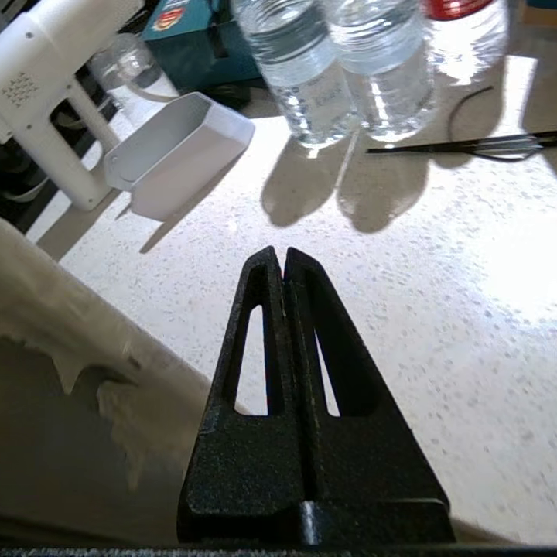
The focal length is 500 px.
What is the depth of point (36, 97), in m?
0.551
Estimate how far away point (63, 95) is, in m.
0.577
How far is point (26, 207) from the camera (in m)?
0.719
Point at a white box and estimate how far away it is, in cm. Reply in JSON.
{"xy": [175, 150], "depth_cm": 52.9}
